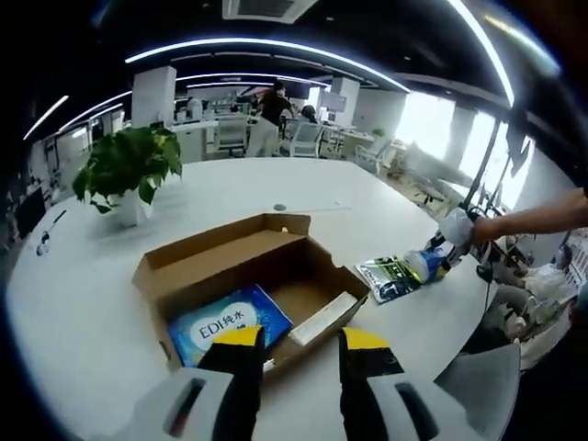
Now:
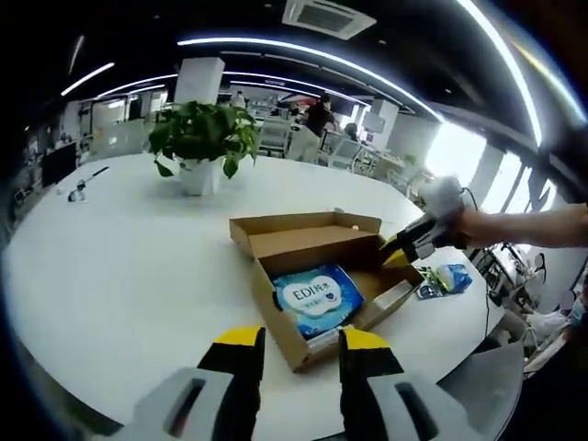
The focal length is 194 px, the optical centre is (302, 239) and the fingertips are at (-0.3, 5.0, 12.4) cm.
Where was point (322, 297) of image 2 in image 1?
[231, 332]
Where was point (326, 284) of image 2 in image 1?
[239, 313]
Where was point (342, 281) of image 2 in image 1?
[261, 305]
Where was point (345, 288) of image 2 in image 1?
[266, 313]
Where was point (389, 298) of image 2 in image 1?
[318, 322]
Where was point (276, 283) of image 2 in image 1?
[181, 322]
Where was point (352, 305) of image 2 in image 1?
[271, 335]
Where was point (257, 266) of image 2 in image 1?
[153, 310]
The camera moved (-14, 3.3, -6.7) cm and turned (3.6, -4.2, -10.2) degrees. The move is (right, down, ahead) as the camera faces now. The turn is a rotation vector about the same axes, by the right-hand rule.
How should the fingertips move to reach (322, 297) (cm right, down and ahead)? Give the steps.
In image 1: (231, 332)
Lens distortion: too large to triangulate
Depth by eye ≈ 31.0 cm
Right of the camera ≈ 3.2 cm
Down from the camera ≈ 9.7 cm
From the fingertips = (right, down, depth) - fingertips = (3.2, 9.7, 31.0) - (-0.3, 5.0, 12.4) = (3.5, 4.7, 18.6) cm
Between the fingers? no
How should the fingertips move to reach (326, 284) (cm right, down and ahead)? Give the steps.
In image 1: (239, 313)
Lens distortion: too large to triangulate
Depth by eye ≈ 34.0 cm
Right of the camera ≈ 4.3 cm
Down from the camera ≈ 8.1 cm
From the fingertips = (right, down, depth) - fingertips = (4.3, 8.1, 34.0) - (-0.3, 5.0, 12.4) = (4.6, 3.1, 21.6) cm
Between the fingers? no
